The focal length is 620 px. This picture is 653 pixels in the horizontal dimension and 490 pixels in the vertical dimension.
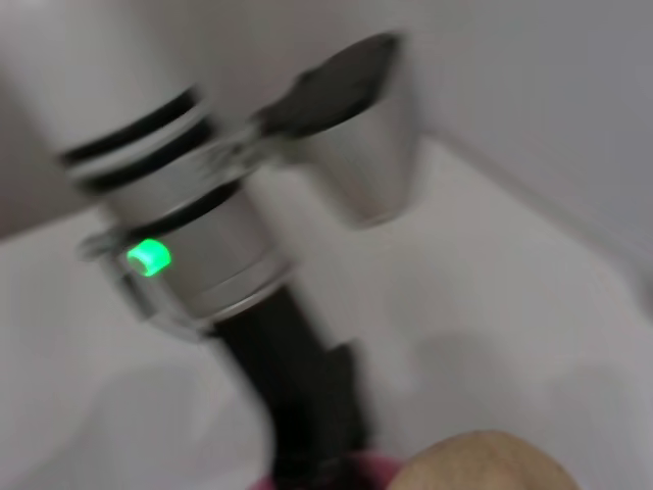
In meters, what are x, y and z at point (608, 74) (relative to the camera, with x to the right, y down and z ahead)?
(0.193, -0.121, 0.439)

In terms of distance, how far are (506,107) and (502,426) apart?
0.285m

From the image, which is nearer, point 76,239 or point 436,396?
point 436,396

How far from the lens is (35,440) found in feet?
1.516

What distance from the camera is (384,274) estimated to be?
1.751 feet

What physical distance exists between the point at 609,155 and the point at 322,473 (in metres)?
0.323

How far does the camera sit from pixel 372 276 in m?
0.534

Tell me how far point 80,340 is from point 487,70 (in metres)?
0.426

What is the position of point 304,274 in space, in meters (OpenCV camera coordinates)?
(-0.026, 0.025, 0.549)

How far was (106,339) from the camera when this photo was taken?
52.8 cm

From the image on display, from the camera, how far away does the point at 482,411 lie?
420mm

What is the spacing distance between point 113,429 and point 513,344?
30.1cm

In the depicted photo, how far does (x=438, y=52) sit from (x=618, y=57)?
21.5 centimetres

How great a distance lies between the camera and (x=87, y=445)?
45.2 centimetres

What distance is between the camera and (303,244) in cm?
57.9

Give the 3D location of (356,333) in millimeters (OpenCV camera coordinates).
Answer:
(18, 69, 489)

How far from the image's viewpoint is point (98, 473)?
43.4cm

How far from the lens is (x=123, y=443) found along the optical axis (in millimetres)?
449

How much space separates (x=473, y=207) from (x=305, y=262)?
16.6cm
